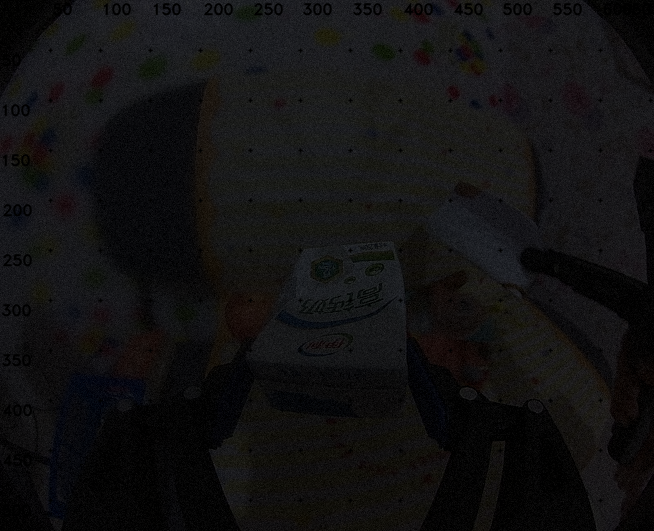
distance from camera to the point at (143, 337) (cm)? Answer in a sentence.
It's 27.4 cm away.

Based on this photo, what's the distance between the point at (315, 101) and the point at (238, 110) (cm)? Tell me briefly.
About 9.4 cm.

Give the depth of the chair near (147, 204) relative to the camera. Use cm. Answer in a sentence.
Its depth is about 24.9 cm.

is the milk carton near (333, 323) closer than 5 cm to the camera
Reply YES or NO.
NO

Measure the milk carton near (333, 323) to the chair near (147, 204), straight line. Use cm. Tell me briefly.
Roughly 29.3 cm.

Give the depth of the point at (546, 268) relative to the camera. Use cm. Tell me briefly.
14.2 cm or so.

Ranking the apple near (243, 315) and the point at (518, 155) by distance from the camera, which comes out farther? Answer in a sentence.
I think the point at (518, 155).

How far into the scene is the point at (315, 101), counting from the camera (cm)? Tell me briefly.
Close to 25.1 cm.

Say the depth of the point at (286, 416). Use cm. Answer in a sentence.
I'd estimate 22.8 cm.

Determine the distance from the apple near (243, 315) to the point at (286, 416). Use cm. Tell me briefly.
approx 13.3 cm

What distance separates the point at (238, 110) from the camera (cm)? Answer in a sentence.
It's 24.1 cm away.

